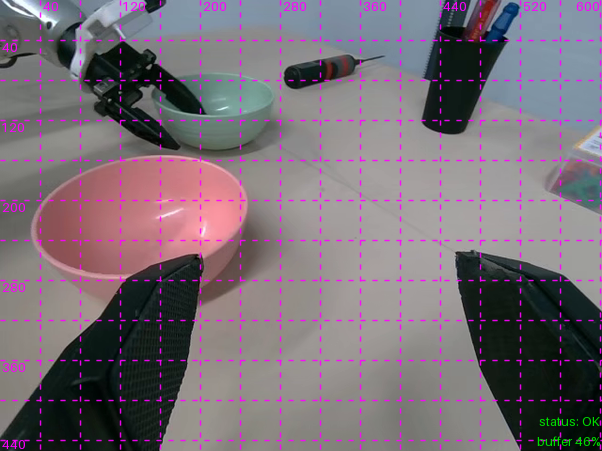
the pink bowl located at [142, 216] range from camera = 292 mm
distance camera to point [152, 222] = 294 mm
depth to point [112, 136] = 416 mm
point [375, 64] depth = 713 mm
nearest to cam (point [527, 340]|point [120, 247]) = Point [527, 340]
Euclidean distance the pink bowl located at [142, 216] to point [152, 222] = 9 mm
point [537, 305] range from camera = 68 mm
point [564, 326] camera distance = 63 mm
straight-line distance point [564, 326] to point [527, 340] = 8 mm
